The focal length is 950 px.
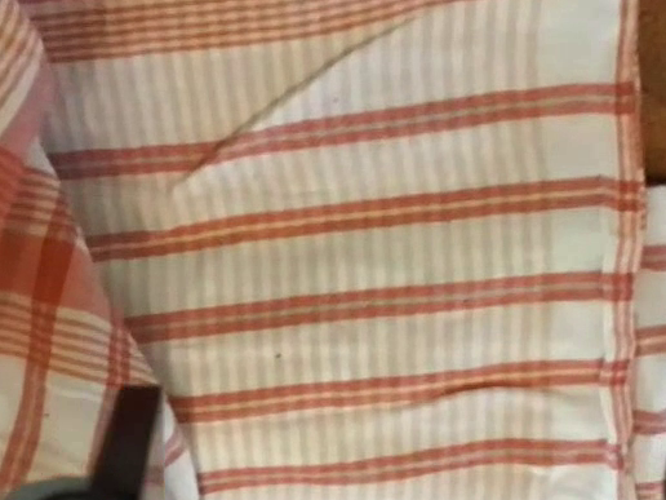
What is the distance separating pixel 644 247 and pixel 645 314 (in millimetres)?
22

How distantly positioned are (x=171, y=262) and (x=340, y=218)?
0.057 meters

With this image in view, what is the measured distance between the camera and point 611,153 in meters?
0.296

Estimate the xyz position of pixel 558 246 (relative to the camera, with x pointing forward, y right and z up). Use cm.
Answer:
(30.2, 6.9, 0.1)

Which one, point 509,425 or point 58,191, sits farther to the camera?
point 509,425

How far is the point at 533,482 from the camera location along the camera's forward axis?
0.320 metres

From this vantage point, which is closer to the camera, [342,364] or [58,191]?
[58,191]

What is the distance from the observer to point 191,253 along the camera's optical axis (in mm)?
306

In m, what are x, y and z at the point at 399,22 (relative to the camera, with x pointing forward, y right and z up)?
(0.295, 0.019, 0.068)

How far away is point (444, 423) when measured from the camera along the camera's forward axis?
0.315 metres

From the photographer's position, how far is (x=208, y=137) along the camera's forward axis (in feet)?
0.991

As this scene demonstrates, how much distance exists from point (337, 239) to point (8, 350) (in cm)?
11.0

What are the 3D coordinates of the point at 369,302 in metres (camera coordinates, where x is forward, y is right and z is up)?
(0.308, 0.011, -0.017)

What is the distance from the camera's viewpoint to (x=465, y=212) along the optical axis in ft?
0.996

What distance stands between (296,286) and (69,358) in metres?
0.076

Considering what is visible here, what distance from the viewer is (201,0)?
0.293 metres

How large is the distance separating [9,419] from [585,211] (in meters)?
0.189

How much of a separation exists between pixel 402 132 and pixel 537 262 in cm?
5.9

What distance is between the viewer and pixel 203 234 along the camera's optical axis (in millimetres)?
305

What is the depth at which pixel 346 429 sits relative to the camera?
314 mm

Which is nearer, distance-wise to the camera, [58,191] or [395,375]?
[58,191]
